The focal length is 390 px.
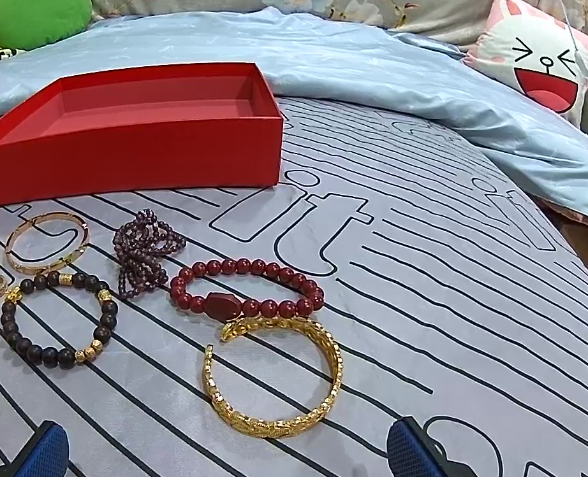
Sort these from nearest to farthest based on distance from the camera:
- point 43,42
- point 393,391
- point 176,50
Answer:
point 393,391, point 176,50, point 43,42

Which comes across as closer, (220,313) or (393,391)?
(393,391)

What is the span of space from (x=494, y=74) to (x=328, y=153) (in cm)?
91.9

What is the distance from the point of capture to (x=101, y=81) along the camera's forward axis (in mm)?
418

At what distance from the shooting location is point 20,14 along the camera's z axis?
0.752 meters

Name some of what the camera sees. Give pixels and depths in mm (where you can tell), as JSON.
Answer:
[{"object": "empty shallow red cardboard box", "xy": [124, 155], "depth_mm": 245}, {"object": "gold leaf-patterned metal bangle", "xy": [274, 375]}]

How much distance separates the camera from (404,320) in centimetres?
19.0

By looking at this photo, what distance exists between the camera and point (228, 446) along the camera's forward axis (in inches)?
4.98

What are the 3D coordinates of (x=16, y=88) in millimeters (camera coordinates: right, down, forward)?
(-362, -231, 422)

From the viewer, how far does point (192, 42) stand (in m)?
0.658

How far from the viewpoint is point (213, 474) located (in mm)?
117

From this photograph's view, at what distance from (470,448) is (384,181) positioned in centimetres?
22.1

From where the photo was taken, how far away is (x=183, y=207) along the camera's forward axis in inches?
9.85

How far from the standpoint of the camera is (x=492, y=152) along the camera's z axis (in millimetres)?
521

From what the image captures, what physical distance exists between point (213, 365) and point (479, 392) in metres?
0.122

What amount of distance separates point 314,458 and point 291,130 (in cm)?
32.2

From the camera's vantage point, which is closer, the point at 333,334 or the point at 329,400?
the point at 329,400

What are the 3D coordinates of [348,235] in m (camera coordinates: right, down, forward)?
(0.034, -0.003, 0.244)
